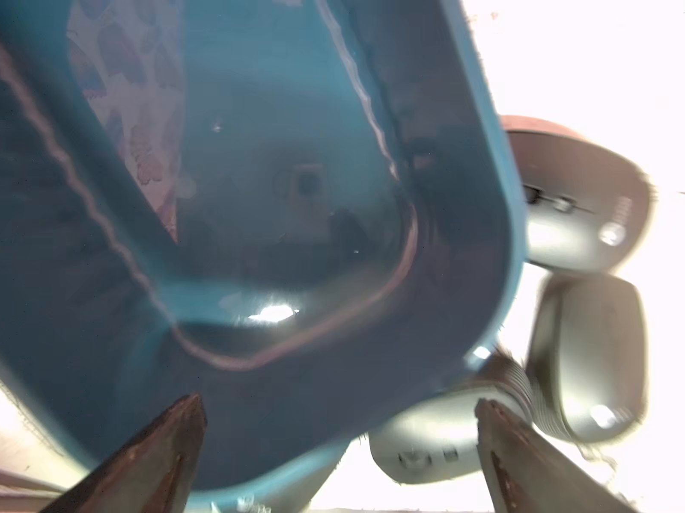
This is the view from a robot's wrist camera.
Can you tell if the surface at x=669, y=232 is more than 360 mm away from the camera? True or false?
False
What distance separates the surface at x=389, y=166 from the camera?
The surface at x=389, y=166 has a depth from the camera of 148 mm.
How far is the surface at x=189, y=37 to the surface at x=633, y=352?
The surface at x=189, y=37 and the surface at x=633, y=352 are 268 mm apart.
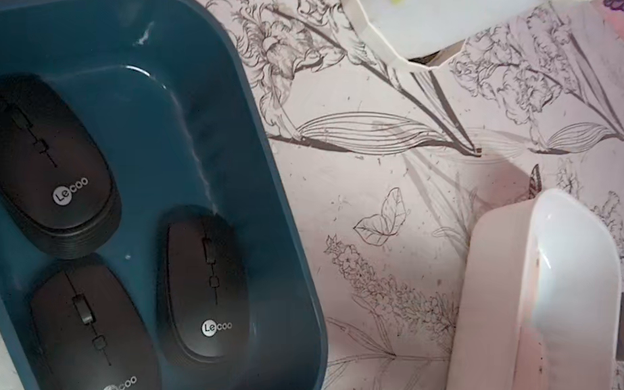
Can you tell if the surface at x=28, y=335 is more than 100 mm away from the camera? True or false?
True
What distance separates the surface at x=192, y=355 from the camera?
The surface at x=192, y=355 has a depth from the camera of 257 mm.
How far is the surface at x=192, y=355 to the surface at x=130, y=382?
The surface at x=192, y=355 and the surface at x=130, y=382 are 41 mm apart.
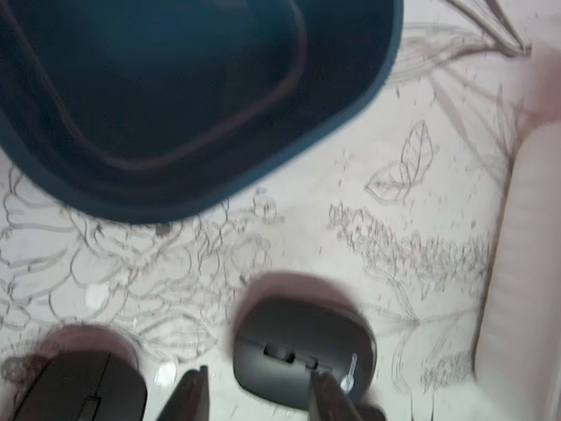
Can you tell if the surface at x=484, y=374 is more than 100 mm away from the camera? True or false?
True
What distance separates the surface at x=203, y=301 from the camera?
The surface at x=203, y=301 has a depth from the camera of 202 mm.
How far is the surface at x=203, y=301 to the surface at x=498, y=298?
The surface at x=203, y=301 and the surface at x=498, y=298 are 230 mm apart.
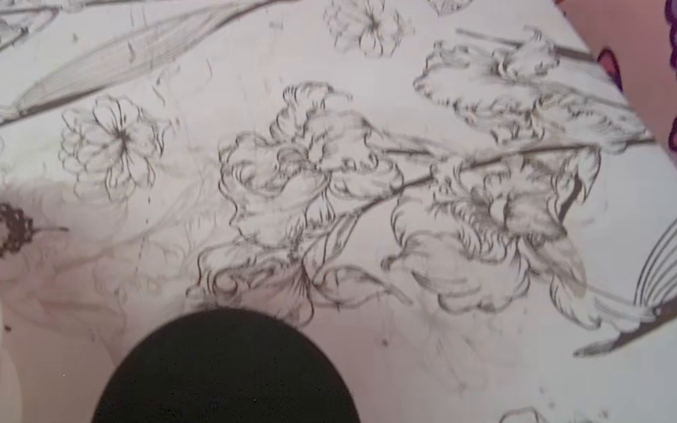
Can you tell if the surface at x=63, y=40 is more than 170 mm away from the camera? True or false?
True
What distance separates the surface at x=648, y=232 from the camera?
The surface at x=648, y=232 has a depth from the camera of 282 mm.
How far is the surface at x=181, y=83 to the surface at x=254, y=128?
The surface at x=181, y=83 and the surface at x=254, y=128 are 50 mm apart.
